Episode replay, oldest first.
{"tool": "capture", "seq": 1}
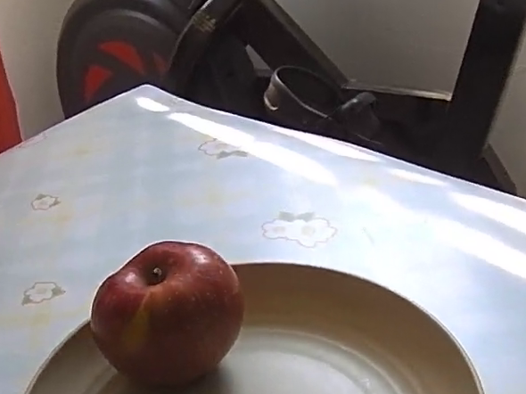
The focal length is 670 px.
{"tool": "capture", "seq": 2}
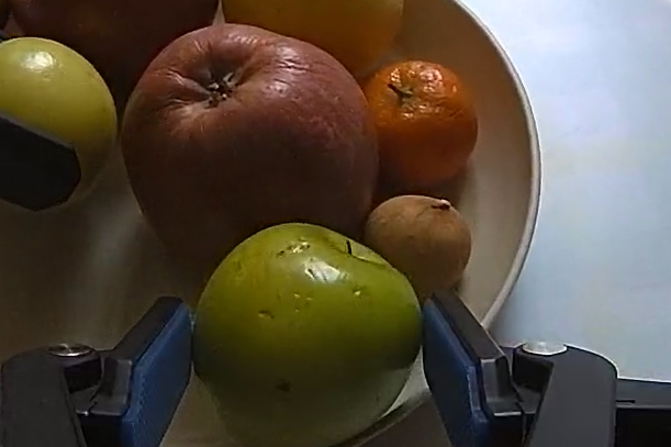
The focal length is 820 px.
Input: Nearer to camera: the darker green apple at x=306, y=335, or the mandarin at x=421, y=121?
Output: The darker green apple is nearer the lens.
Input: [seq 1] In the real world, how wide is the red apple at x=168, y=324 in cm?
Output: My estimate is 6.8 cm.
